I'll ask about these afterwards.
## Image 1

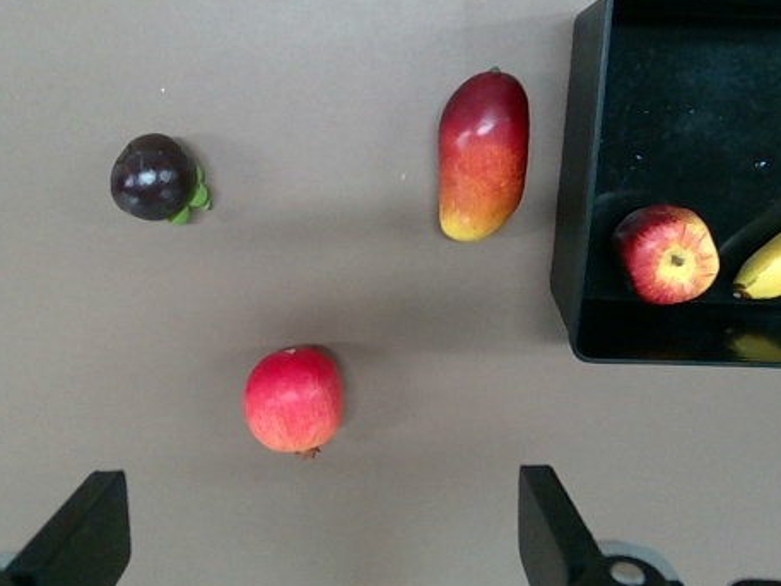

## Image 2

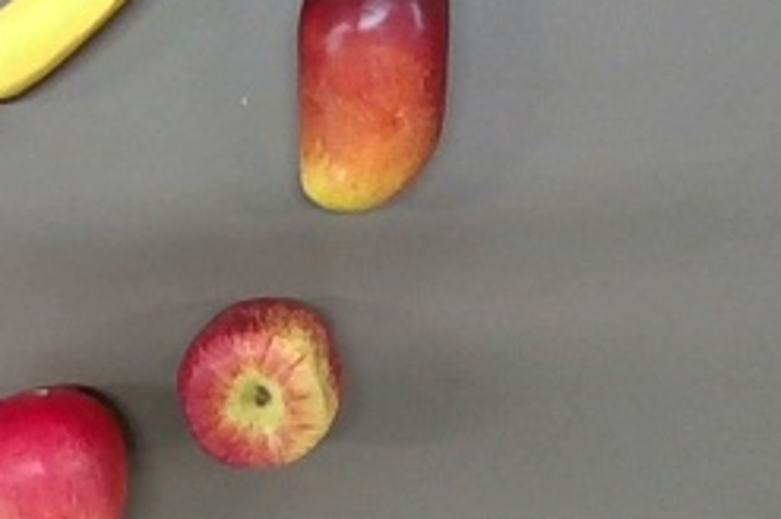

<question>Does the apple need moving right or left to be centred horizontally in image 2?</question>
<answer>right</answer>
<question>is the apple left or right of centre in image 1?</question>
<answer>right</answer>
